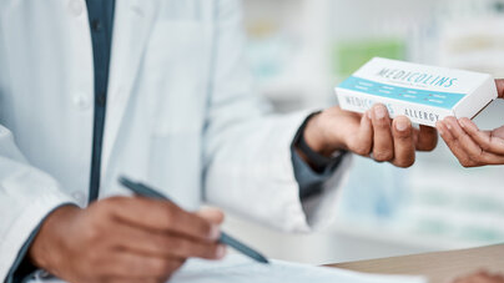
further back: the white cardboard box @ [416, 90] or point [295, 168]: Point [295, 168]
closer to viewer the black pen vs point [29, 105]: The black pen
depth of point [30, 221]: 87.8 cm
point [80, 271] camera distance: 79.8 cm
